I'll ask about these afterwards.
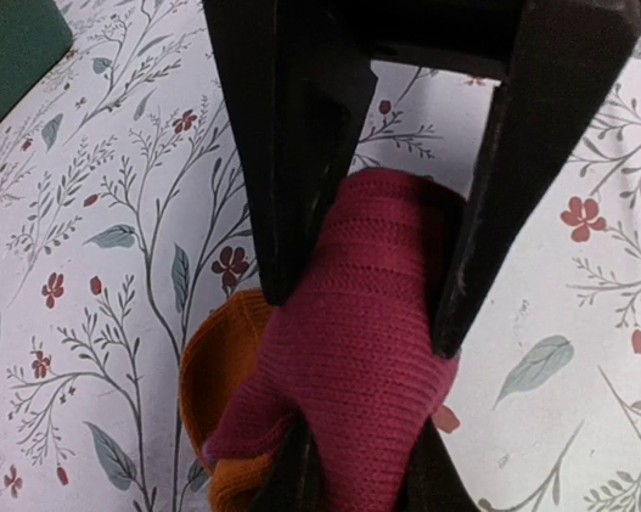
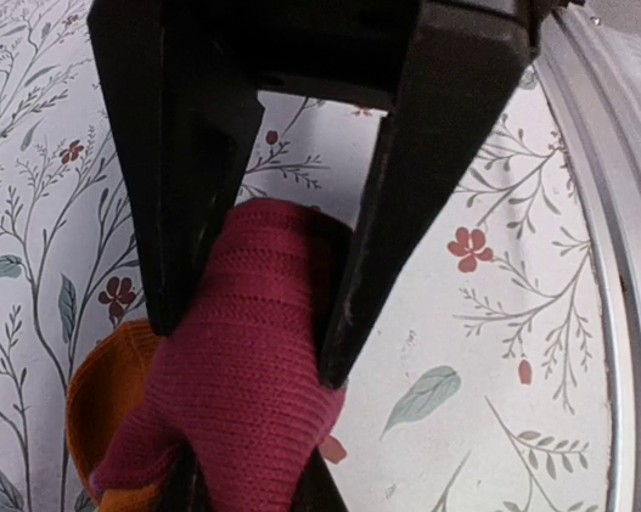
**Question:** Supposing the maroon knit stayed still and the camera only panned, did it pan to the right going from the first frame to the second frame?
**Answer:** yes

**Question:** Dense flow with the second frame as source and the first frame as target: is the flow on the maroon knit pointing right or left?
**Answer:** right

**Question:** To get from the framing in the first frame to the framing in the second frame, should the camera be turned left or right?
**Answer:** right

